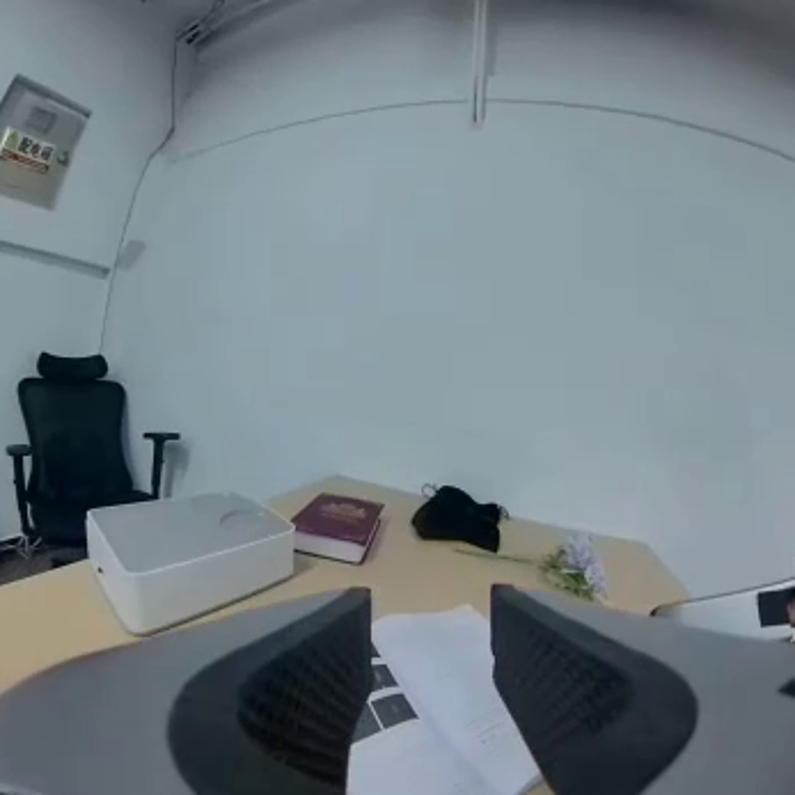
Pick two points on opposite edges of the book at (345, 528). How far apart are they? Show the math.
Physical span ≈ 15.9 cm
Edge pixels: (294, 518), (375, 535)
Span in pixels = √((375 - 294)² + (535 - 518)²) = 83 px
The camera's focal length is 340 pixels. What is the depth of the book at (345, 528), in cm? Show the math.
Depth = focal length × physical span / span in pixels = 340 × 15.9 / 83 = 65.1 cm
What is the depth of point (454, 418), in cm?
102.9
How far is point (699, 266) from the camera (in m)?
0.817
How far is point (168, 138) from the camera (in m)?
1.358
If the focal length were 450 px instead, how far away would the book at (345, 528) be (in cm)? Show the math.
Depth = focal length × physical span / span in pixels = 450 × 15.9 / 83 = 86.2 cm
